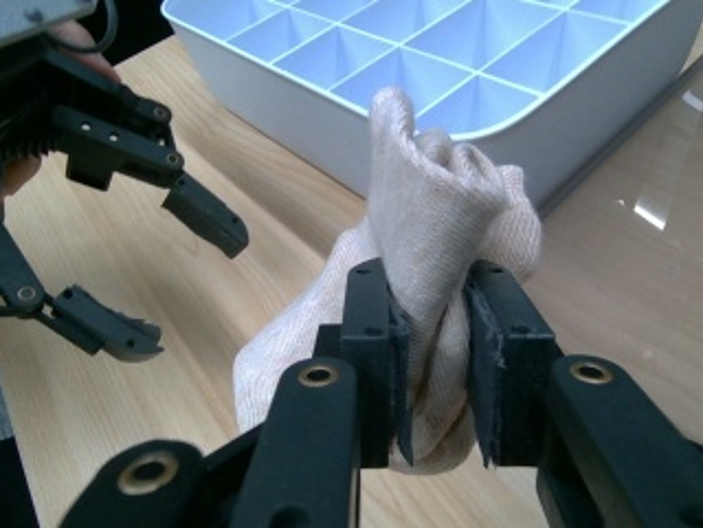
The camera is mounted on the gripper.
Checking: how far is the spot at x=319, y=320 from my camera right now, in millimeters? 100
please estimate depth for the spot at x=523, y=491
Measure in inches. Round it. 7
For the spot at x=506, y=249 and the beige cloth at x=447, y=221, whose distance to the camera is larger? spot at x=506, y=249
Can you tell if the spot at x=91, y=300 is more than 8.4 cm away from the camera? Yes.
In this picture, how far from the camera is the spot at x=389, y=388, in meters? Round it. 0.07
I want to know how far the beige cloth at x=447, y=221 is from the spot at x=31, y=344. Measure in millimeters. 296
